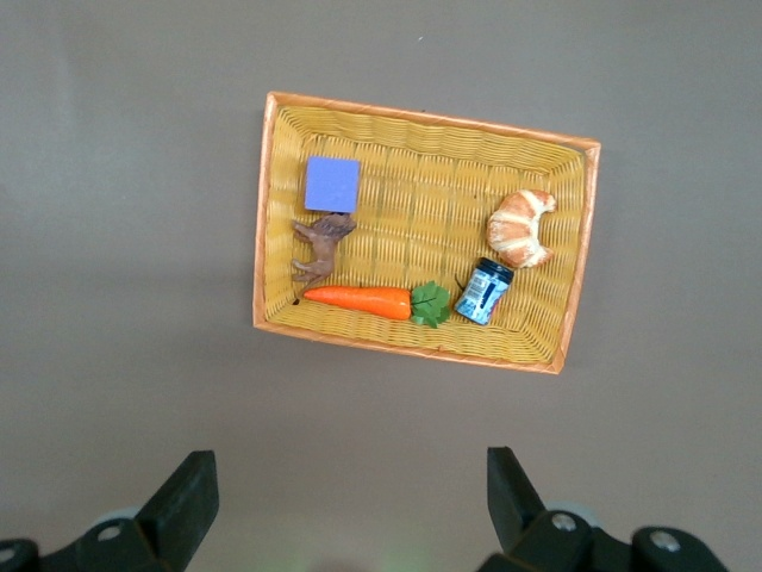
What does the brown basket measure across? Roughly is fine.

Approx. 39 cm.

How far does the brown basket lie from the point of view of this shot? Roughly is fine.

Approx. 59 cm.

